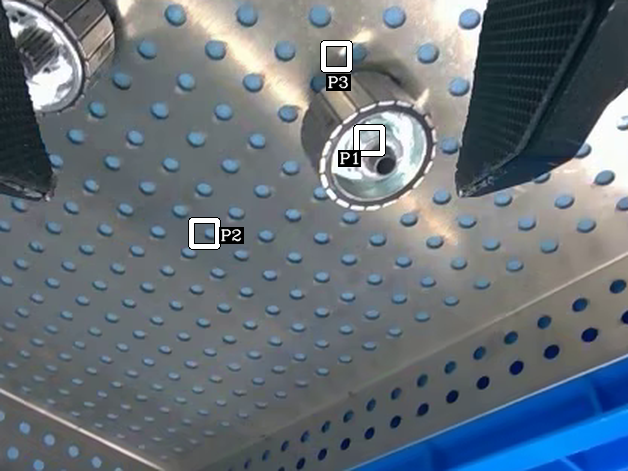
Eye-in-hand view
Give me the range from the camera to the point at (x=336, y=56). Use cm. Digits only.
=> 19.9
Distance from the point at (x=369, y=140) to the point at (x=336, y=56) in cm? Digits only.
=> 3.5
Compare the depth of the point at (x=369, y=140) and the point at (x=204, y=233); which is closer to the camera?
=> point at (x=369, y=140)
